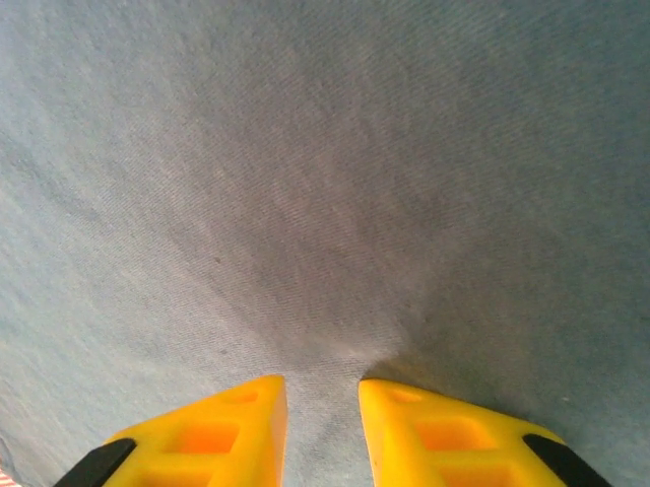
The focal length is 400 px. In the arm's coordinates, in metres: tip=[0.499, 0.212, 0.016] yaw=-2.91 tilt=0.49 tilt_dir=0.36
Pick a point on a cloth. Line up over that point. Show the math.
Cloth: at (305, 183)
Spot straight below the gripper: (330, 389)
Error right in the image ~ -0.003 m
Error up in the image ~ 0.052 m
Image right, in the arm's axes = (cos(yaw), sin(yaw)) = (cos(-2.91), sin(-2.91)) = (-0.973, -0.230)
Image up, in the arm's axes = (-sin(yaw), cos(yaw)) = (0.230, -0.973)
Move = error right * image right + error up * image up = -0.003 * (-0.973, -0.230) + 0.052 * (0.230, -0.973) = (0.015, -0.050) m
Goal = tip + move = (0.499, 0.212) + (0.015, -0.050) = (0.514, 0.162) m
Distance to move = sqrt(0.015**2 + (-0.050)**2) = 0.052 m
Already lined up (within 0.02 m)? 0.052 >= 0.02, so no
